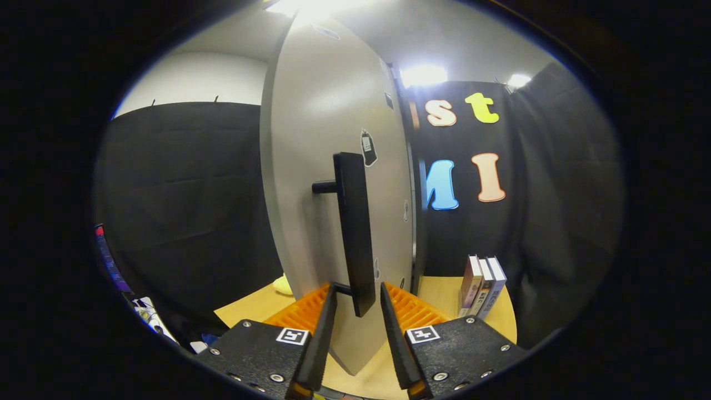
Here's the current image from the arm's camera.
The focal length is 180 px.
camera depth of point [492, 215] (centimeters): 79.9
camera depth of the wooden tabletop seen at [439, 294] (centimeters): 60.2
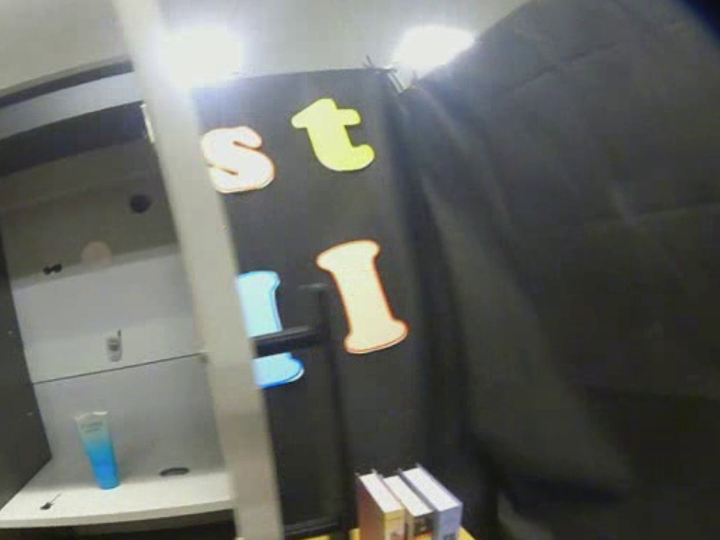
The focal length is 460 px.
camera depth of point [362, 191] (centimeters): 120.7
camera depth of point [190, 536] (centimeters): 65.9
